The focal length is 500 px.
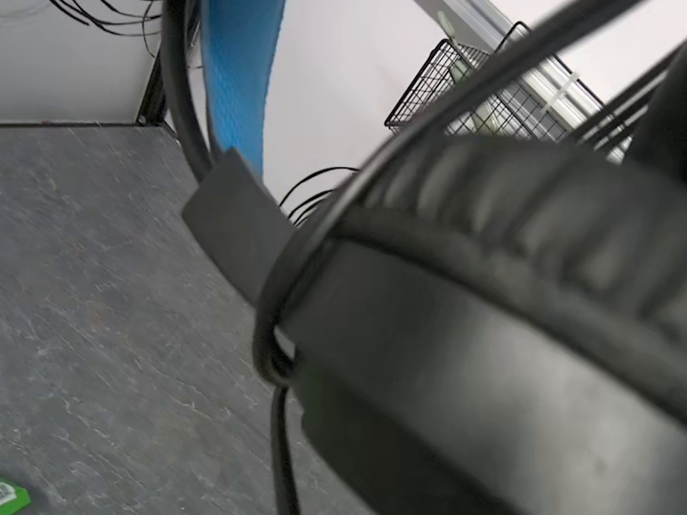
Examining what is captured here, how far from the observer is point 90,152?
0.71m

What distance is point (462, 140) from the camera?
0.07 meters

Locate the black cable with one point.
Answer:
(285, 494)

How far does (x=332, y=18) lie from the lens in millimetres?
721

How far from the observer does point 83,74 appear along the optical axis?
766mm

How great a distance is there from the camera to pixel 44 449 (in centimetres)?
41.8

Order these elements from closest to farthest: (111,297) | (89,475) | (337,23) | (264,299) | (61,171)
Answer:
1. (264,299)
2. (89,475)
3. (111,297)
4. (61,171)
5. (337,23)

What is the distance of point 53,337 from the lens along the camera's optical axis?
0.49 metres

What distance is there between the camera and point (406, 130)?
0.281ft

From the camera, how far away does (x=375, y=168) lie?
0.279 feet

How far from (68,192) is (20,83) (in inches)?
7.19

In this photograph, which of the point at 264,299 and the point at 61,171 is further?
the point at 61,171

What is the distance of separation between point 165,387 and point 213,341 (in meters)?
0.09

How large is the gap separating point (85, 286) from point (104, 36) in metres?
0.38

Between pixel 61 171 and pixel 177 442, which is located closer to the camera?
pixel 177 442

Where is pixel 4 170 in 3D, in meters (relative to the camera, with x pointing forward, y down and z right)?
(0.606, -0.091, -0.392)

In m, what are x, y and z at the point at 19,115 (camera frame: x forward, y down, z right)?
(0.735, -0.179, -0.451)

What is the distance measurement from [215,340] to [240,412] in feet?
0.31
